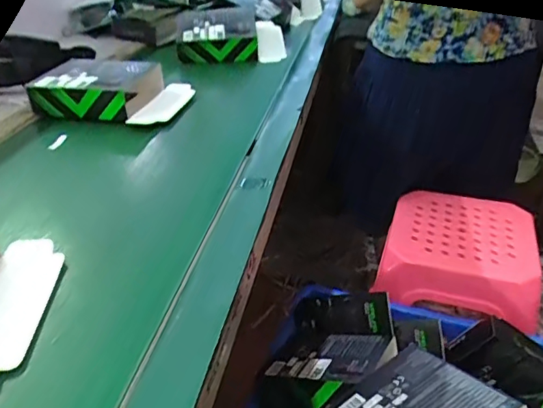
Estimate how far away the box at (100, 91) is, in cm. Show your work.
Edge pixels: (25, 86), (193, 96)
True span ≈ 30.4 cm
Span in pixels = sqrt((193 - 25)^2 + (96 - 86)^2) = 168 px
Focal length ≈ 500 px
Distance = focal length * true span / span in pixels = 500 * 30.4 / 168 = 90.5 cm
